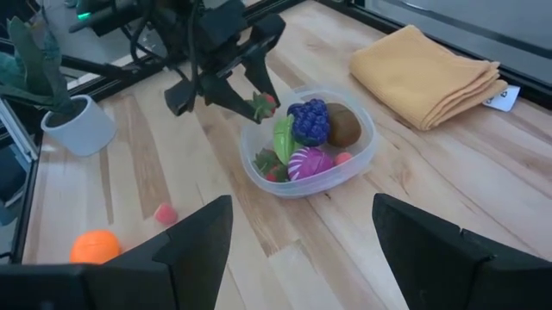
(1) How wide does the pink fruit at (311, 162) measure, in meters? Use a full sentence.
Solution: Measured across, the pink fruit at (311, 162) comes to 0.04 m.
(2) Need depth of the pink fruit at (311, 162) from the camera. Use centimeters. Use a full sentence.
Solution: The pink fruit at (311, 162) sits 33 cm from the camera.
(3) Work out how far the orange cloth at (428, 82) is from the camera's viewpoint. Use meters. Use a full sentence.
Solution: The z-distance from the camera to the orange cloth at (428, 82) is 0.40 m.
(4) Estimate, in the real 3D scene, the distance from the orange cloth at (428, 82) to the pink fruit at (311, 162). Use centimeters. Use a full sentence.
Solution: The distance from the orange cloth at (428, 82) to the pink fruit at (311, 162) is 22 cm.
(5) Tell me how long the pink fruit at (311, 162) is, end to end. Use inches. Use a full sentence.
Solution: The longest side of the pink fruit at (311, 162) is approximately 2 in.
